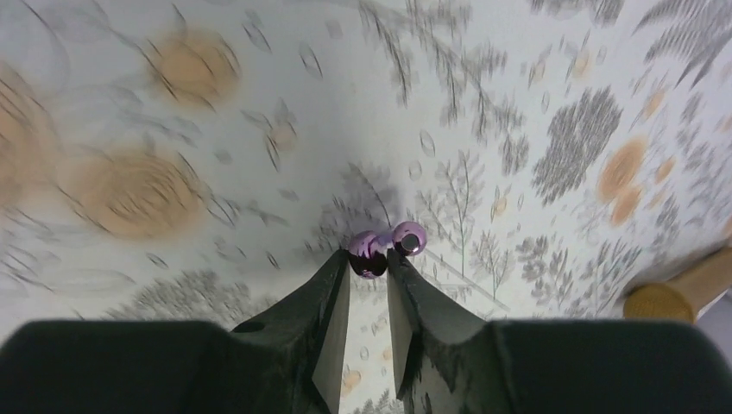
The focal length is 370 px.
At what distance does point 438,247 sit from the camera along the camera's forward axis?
17.7 cm

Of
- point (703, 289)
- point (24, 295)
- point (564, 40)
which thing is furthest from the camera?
point (703, 289)

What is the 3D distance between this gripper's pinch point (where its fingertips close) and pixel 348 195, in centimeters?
2.8

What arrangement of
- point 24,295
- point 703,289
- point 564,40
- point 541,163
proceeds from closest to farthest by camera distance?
point 24,295 → point 564,40 → point 541,163 → point 703,289

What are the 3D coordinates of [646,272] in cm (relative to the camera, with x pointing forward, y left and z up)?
(34.1, -25.5, -5.7)

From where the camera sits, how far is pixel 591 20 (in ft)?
0.50

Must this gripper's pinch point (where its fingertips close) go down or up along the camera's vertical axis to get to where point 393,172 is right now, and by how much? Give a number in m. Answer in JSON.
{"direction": "up", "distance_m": 0.033}

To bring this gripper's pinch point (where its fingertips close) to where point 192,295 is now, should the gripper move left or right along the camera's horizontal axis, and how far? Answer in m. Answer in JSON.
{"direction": "left", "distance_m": 0.060}

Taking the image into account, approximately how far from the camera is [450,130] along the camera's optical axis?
0.15 metres

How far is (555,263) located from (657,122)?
0.339 ft

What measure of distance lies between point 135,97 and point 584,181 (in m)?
0.22

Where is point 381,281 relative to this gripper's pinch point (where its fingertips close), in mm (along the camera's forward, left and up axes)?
(20, -6, -14)

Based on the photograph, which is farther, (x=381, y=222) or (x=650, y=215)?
(x=650, y=215)

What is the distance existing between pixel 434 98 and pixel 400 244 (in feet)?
0.19

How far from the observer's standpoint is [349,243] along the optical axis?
0.489ft

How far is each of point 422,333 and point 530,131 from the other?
13.2 centimetres

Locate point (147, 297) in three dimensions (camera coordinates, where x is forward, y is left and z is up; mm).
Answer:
(119, 71, -28)

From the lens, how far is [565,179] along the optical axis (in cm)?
20.2

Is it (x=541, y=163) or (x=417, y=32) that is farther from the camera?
(x=541, y=163)

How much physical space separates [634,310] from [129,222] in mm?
397

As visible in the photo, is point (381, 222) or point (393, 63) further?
point (381, 222)

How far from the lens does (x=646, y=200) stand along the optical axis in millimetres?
265

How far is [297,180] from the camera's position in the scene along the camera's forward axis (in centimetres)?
12.4

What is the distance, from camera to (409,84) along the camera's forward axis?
0.13 metres

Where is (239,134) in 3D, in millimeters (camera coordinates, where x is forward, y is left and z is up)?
(108, 38, 22)

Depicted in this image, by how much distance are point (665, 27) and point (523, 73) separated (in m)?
0.09

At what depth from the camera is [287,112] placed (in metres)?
0.11
